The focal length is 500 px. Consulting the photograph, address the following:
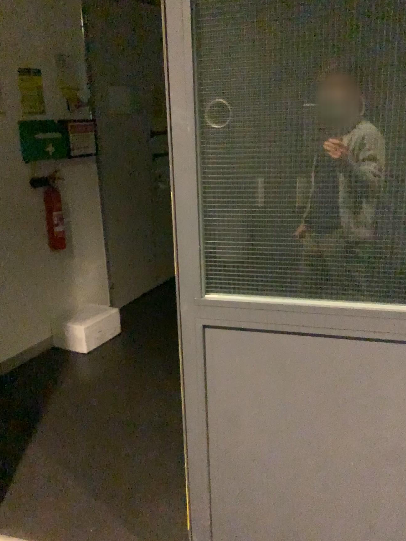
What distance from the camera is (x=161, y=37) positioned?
120 centimetres

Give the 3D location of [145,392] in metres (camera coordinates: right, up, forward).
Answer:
(-0.33, -0.71, 2.90)

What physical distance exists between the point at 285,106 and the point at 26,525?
1833 mm

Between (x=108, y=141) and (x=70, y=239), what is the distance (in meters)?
0.86

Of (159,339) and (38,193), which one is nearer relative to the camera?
(38,193)

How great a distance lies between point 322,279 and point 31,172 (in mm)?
2415

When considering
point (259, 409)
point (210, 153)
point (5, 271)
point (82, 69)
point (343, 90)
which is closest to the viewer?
point (343, 90)

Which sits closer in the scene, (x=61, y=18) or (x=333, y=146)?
(x=333, y=146)

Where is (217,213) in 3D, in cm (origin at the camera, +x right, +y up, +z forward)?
(4, 15, 133)

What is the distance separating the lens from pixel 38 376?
3.10 meters

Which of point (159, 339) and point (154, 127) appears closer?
point (159, 339)

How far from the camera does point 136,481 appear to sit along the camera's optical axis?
7.18 ft

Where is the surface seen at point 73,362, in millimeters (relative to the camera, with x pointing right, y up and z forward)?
(-856, -609, 3284)

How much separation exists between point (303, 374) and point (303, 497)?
1.34 ft

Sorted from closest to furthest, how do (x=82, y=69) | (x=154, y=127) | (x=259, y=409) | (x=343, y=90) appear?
(x=343, y=90)
(x=259, y=409)
(x=82, y=69)
(x=154, y=127)

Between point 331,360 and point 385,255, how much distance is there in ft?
1.04

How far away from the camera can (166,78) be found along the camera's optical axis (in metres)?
1.23

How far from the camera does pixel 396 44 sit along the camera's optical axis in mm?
1104

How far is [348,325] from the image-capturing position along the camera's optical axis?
131 centimetres

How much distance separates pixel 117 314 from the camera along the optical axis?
404 centimetres

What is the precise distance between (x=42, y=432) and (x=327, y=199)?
78.6 inches

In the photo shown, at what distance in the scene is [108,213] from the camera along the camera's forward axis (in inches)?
156

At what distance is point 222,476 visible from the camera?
1557mm
